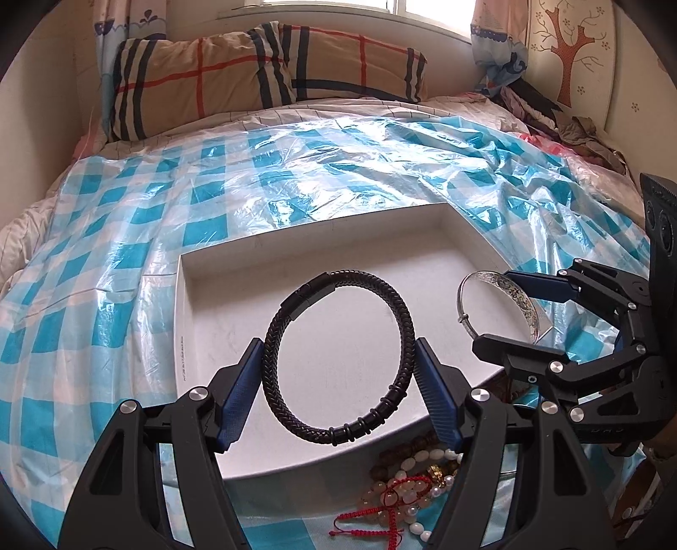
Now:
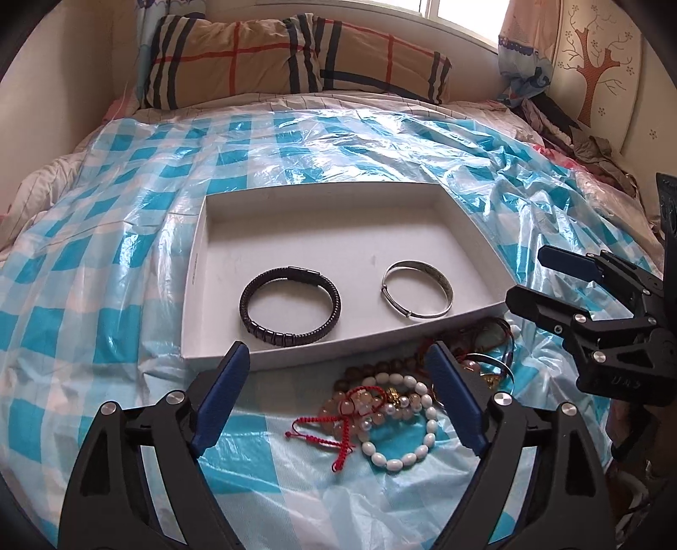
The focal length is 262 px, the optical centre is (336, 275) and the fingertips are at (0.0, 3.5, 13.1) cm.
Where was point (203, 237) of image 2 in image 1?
[185, 307]
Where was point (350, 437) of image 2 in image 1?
[397, 525]
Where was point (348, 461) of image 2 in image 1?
[397, 544]
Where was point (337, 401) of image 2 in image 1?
[379, 493]
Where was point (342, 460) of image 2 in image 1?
[393, 547]
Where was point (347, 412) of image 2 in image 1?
[391, 504]
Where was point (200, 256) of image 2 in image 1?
[186, 332]
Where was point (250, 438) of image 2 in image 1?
[292, 544]
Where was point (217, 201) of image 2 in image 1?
[194, 259]
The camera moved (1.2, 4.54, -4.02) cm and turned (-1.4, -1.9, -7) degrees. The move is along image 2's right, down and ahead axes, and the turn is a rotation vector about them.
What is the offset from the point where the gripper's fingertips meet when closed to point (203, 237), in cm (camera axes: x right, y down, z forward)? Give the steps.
Match in image 1: (185, 307)
Lens distortion: too large to triangulate
Depth by eye ≈ 23.0 cm
Right of the camera ≈ -13.1 cm
Down from the camera ≈ -3.7 cm
From the fingertips = (right, down, depth) − fingertips = (-13.1, -3.7, 23.0) − (0.0, 3.5, 13.1) = (-13.1, -7.2, 9.9) cm
Between the fingers? no
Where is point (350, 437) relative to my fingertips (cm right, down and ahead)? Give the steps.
Match in image 1: (397, 525)
Lens distortion: too large to triangulate
Depth by eye ≈ 14.0 cm
Right of the camera ≈ 0.9 cm
Down from the camera ≈ 10.1 cm
From the fingertips = (right, down, depth) − fingertips = (0.9, 10.1, 14.0) − (0.0, 3.5, 13.1) = (0.9, 6.6, 0.9) cm
Between the fingers? no
